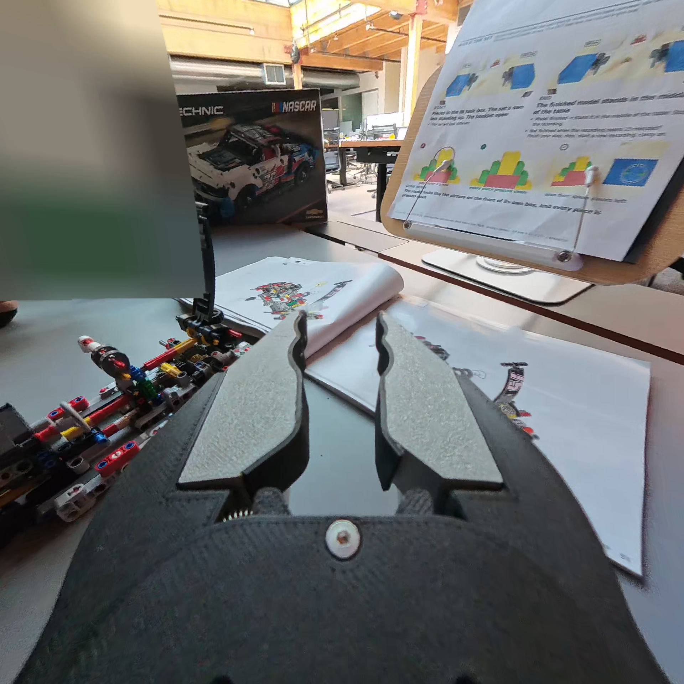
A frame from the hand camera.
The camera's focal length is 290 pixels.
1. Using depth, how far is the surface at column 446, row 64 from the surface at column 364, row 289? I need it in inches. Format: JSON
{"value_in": 13.2}
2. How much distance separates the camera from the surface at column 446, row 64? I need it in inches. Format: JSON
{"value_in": 15.3}
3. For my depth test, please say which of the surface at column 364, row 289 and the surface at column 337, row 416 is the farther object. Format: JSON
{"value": "surface at column 364, row 289"}
